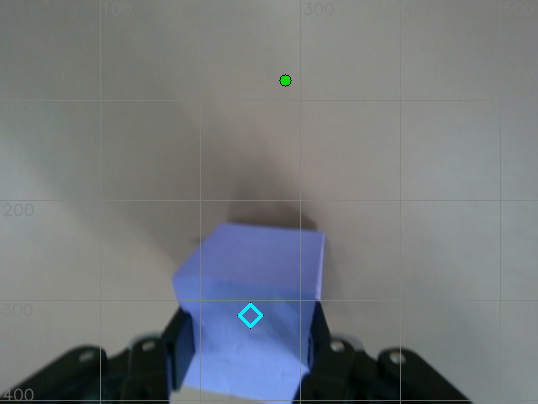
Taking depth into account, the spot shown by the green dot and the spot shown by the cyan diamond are 115 millimetres apart.
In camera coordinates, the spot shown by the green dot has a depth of 167 millimetres.
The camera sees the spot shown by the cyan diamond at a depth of 131 millimetres.
